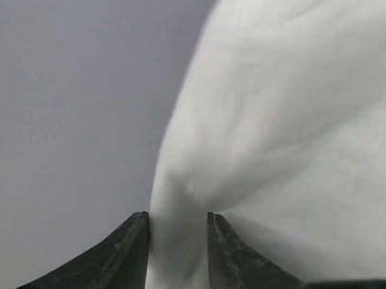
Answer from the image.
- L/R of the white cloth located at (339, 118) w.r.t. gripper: Right
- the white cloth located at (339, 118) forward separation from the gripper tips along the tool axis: 18 mm
